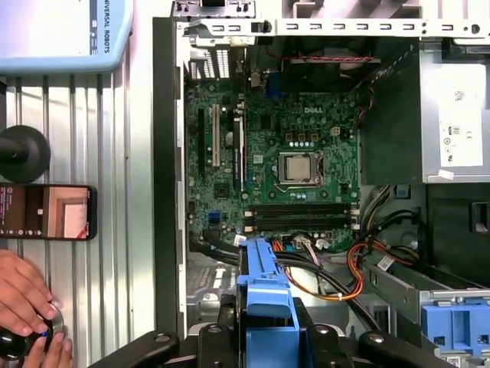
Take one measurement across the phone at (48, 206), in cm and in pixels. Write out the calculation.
Physical span ≈ 7.9 cm
Opposite edges: (47, 239), (49, 184)
Span in pixels = √((49 - 47)² + (239 - 184)²) = 55 px
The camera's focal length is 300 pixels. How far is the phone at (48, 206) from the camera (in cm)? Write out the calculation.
Depth = focal length × physical span / span in pixels = 300 × 7.9 / 55 = 43.1 cm
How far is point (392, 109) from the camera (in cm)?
35.1
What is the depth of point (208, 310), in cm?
43.7
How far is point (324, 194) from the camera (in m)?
0.432
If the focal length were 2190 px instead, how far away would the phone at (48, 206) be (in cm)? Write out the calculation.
Depth = focal length × physical span / span in pixels = 2190 × 7.9 / 55 = 314.6 cm
